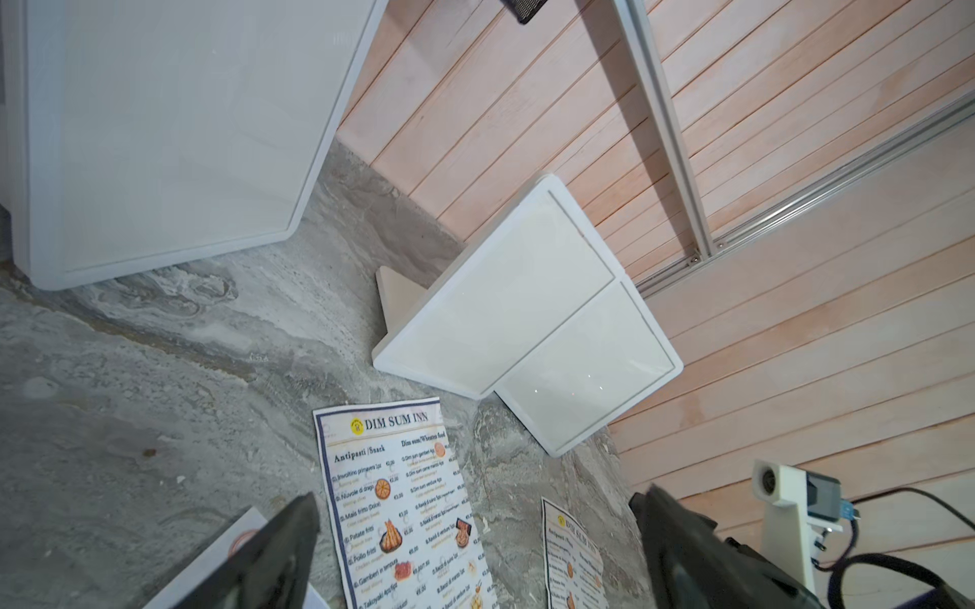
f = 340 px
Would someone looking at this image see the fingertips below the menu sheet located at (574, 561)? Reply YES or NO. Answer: NO.
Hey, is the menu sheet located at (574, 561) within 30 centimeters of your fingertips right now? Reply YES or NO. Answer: NO.
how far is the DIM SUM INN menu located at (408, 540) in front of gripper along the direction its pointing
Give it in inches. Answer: 3.8
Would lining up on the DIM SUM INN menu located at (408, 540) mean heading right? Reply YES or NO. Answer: NO.
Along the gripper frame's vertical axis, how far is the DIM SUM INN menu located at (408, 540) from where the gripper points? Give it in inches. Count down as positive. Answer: 6.9
